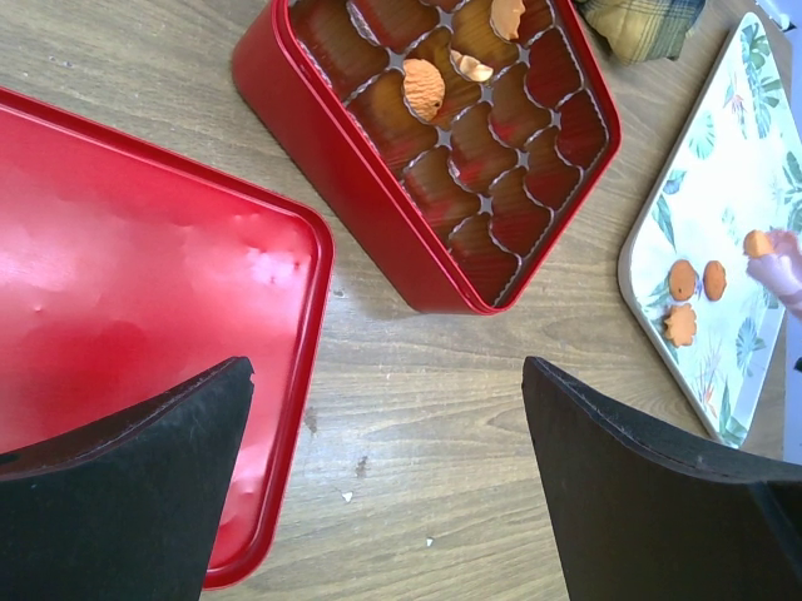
[request] Looking at this image, is the red lid placed to the right or the left of the plaid cloth at (644, 30)?
[reply] left
[request] which way do i move the gripper sideways to get away from the gridded insert?
[reply] left
[request] If the robot picked up the red lid, which way would it have to carry it in the image to reach the gridded insert, down or up?
[reply] up
[request] Image-space vertical direction of the red lid relative to the plaid cloth at (644, 30): up or down?
[reply] down
[request] The red lid is where the plaid cloth at (644, 30) needs to go. Does it have to move closer to the camera or farther from the camera?
[reply] closer
[request] Picture the gripper moving 40 cm forward the way it points: would its fingertips end up past the gridded insert? Answer yes or no.
[reply] yes
